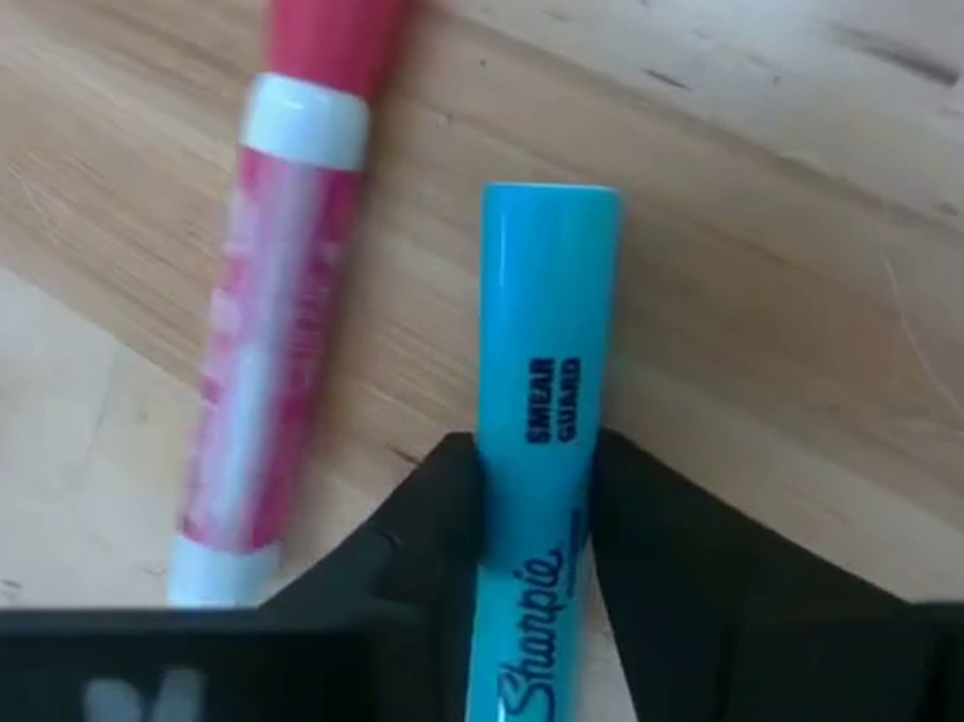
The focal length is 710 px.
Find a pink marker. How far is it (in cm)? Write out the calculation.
Pixel: (278, 310)
Edges: (226, 258), (342, 281)
Size in pixels = sqrt((342 - 226)^2 + (281 - 258)^2) = 118 px
Physical size ≈ 1.5 cm
Distance = focal length * physical size / size in pixels = 710 * 1.5 / 118 = 9.0 cm
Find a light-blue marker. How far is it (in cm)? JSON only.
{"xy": [533, 374], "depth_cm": 8.3}
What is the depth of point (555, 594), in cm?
8.9
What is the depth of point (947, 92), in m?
0.073
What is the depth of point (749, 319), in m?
0.083
